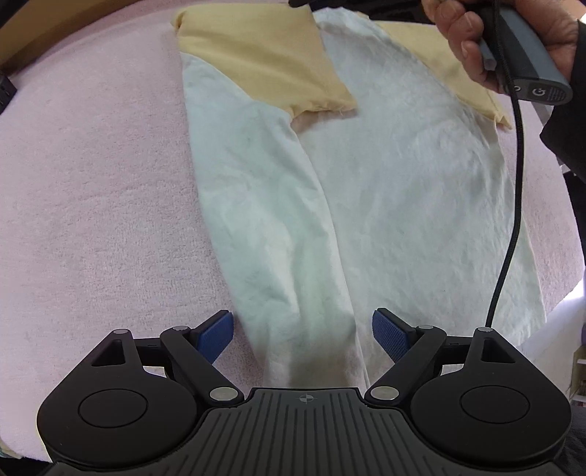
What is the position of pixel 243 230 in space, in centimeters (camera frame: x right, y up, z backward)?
(-3.1, 1.0, -14.2)

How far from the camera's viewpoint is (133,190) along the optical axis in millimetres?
157

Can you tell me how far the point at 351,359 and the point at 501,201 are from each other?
0.207 meters

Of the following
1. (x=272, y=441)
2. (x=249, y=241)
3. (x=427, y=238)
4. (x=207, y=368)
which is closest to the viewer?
(x=272, y=441)

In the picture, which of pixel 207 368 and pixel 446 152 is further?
pixel 446 152

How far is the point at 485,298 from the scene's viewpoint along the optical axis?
0.189m

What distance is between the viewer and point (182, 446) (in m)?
0.040

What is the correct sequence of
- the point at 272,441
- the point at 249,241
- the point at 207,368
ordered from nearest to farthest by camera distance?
the point at 272,441 → the point at 207,368 → the point at 249,241

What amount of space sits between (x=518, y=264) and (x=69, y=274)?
1.250ft

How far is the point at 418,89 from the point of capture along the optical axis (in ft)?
0.691

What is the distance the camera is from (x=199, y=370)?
7.0 cm

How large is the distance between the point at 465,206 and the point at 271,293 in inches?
6.84

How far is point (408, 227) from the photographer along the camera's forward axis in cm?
18.1

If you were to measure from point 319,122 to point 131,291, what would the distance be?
0.176 meters

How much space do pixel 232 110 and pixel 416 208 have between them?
14.6 centimetres

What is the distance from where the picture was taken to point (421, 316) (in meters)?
0.174

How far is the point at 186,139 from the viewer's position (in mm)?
167

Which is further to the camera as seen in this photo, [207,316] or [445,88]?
[445,88]

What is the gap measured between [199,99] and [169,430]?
0.636 feet

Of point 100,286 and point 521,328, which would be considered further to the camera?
point 521,328

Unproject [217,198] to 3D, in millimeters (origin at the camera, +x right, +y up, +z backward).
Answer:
(-47, 29, -147)

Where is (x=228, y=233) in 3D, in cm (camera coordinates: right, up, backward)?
(-3.9, 0.8, -14.3)

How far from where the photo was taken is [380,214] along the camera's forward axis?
0.585 feet
